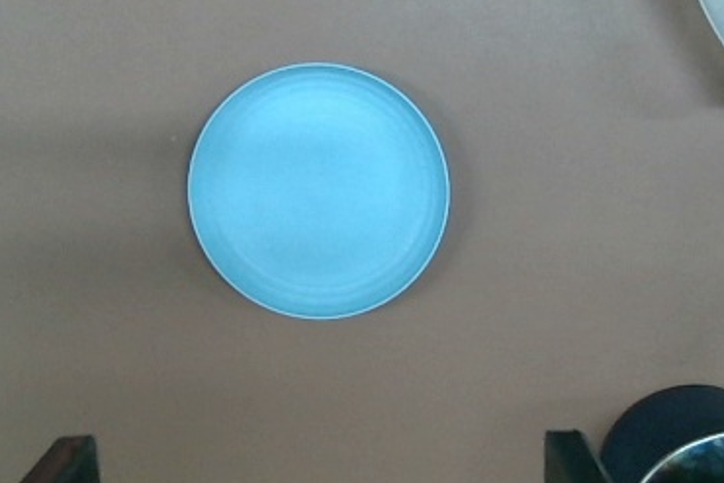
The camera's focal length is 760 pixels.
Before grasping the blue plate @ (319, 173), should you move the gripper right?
No
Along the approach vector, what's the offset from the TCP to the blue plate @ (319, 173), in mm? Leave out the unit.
439
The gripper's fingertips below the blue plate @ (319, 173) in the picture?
Yes
